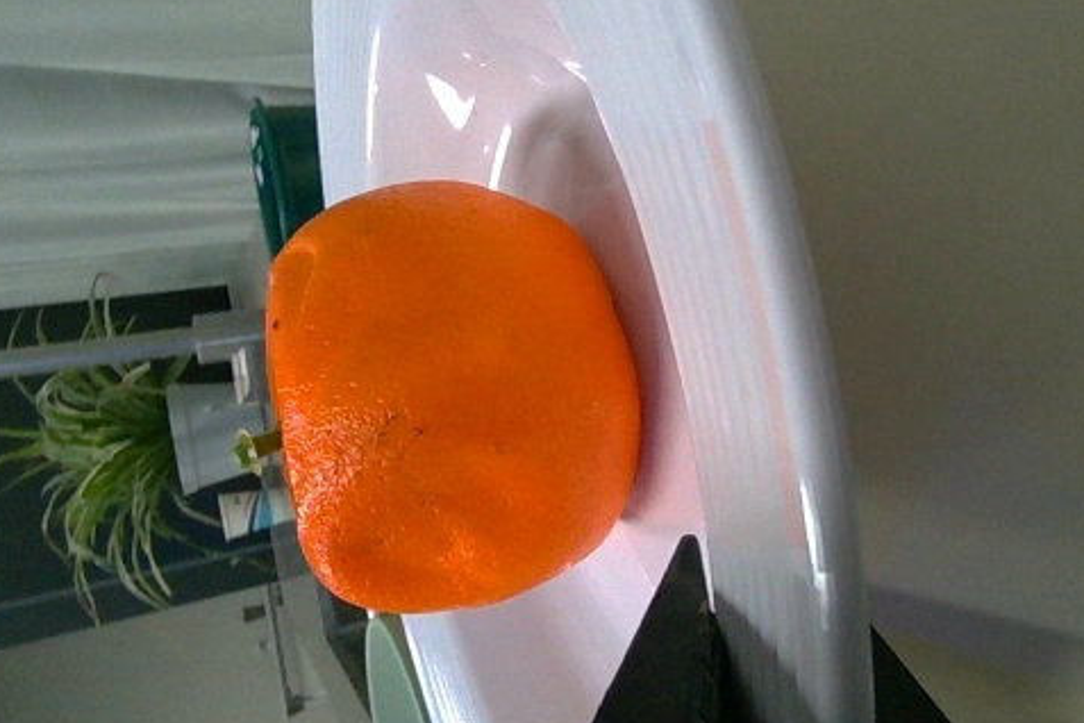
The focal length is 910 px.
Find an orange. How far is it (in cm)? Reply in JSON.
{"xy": [455, 396], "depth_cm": 13.5}
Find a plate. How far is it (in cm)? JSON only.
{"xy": [528, 37], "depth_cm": 15.6}
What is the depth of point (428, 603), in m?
0.141
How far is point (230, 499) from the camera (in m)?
1.345
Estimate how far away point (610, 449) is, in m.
0.149
